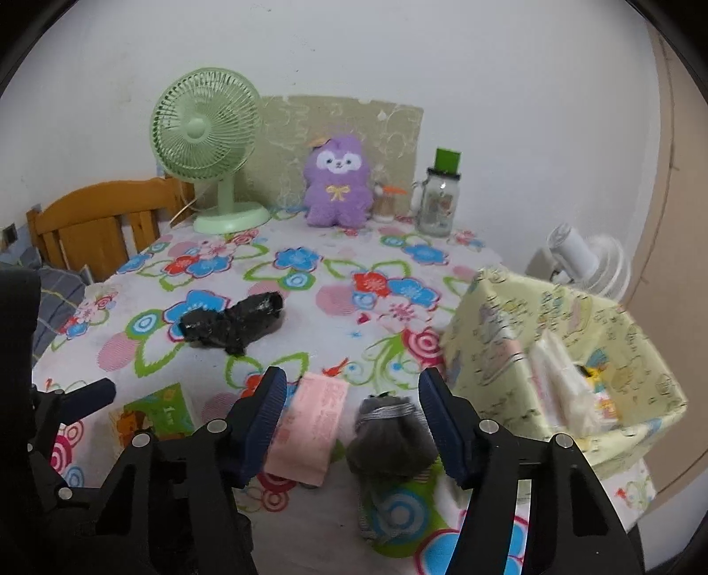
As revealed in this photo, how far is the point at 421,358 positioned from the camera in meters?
0.25

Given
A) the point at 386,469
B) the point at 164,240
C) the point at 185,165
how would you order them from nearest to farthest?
1. the point at 386,469
2. the point at 185,165
3. the point at 164,240

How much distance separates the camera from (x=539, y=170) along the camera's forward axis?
1.868ft

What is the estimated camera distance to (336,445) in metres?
0.17

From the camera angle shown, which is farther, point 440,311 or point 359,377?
point 440,311

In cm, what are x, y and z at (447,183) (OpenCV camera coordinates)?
(18.9, -23.6, 48.0)

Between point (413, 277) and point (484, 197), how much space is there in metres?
0.44

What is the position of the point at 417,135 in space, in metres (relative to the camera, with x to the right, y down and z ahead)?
(0.155, -0.396, 0.544)

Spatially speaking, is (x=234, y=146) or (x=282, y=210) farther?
(x=282, y=210)

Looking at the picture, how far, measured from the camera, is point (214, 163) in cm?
37.7

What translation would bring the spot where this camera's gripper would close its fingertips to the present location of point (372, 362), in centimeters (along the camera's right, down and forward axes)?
(1.8, 1.7, 11.4)

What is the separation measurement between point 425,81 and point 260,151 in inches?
16.84

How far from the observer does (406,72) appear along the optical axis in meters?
0.45

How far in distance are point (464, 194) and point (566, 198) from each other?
0.38 metres

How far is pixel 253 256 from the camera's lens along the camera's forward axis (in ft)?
1.31

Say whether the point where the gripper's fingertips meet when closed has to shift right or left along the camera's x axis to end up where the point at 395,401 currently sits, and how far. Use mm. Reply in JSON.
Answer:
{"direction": "right", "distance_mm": 28}

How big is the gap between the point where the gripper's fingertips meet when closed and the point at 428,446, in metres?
0.07

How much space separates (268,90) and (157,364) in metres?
0.61

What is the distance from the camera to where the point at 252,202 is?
58.5cm

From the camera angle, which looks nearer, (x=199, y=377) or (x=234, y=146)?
(x=199, y=377)

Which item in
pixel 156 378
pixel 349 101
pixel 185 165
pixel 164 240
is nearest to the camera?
pixel 156 378

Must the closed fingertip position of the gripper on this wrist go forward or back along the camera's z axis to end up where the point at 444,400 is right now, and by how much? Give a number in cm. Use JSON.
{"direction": "back", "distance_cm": 4.2}

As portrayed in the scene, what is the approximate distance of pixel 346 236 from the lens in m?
0.49

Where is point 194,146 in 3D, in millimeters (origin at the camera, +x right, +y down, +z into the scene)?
(-257, -257, 338)

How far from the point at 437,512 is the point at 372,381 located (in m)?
0.12

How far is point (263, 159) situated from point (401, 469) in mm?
658

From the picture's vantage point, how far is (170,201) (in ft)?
1.81
